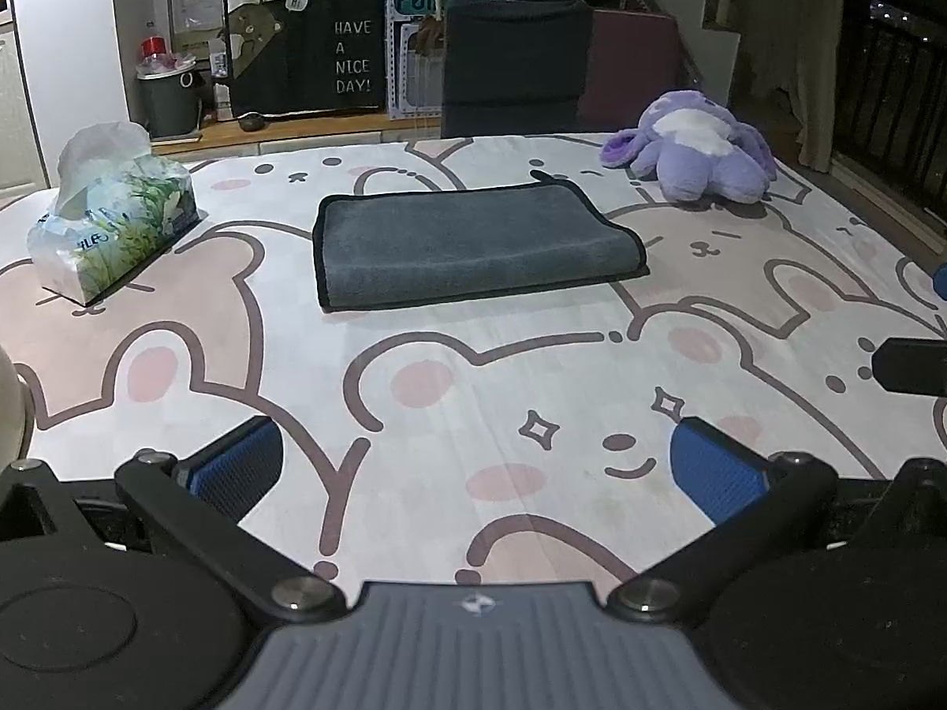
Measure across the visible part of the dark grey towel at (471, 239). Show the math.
True span ≈ 30.1 cm
Endpoints: (314, 257), (613, 223)
Span in pixels = √((613 - 314)² + (257 - 223)²) = 301 px
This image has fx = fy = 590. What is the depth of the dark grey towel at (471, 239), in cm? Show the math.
Distance = focal length × true span / span in pixels = 590 × 30.1 / 301 = 59.0 cm
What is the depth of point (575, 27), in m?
1.37
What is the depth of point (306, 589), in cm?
6.1
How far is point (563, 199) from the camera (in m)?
0.65
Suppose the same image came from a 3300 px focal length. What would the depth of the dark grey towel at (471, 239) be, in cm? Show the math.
Distance = focal length × true span / span in pixels = 3300 × 30.1 / 301 = 330.0 cm
